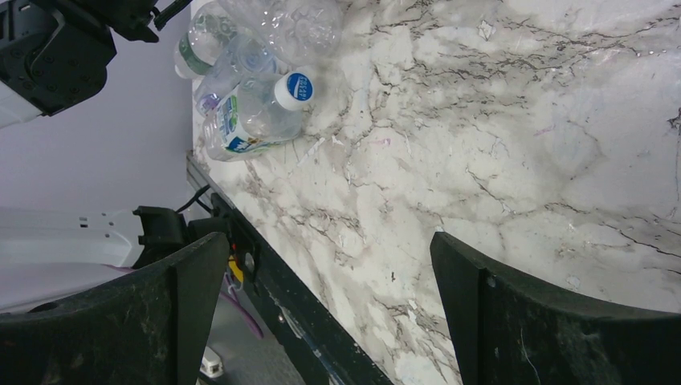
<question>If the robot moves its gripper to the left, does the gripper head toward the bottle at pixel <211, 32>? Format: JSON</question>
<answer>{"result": true}</answer>
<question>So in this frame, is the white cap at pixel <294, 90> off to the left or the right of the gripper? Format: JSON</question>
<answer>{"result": "left"}</answer>
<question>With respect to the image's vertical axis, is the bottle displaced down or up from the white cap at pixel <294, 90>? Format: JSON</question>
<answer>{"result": "up"}</answer>
